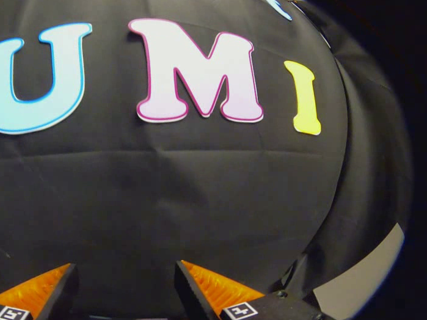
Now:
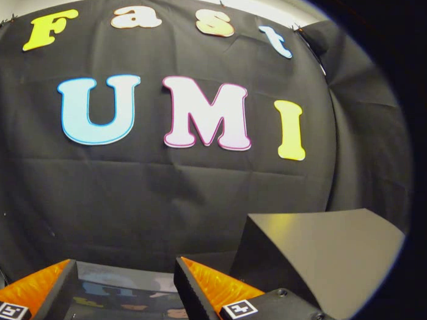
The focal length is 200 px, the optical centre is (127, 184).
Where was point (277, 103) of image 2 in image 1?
[287, 64]
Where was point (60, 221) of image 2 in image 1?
[11, 242]
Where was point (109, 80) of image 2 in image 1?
[43, 34]
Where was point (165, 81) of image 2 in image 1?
[133, 25]
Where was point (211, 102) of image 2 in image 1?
[206, 54]
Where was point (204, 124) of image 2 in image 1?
[199, 85]
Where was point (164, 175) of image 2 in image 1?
[141, 168]
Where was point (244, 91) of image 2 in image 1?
[249, 44]
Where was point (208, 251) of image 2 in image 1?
[209, 256]
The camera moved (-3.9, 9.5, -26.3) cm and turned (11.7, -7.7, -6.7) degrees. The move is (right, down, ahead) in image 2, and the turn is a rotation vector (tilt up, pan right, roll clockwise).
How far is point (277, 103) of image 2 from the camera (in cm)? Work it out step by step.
Match in image 1: (287, 64)
Lens distortion: too large to triangulate
Depth by eye ≈ 61.3 cm
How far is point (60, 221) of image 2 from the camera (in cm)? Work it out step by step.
Match in image 1: (11, 242)
Lens distortion: too large to triangulate
Depth by eye ≈ 76.8 cm
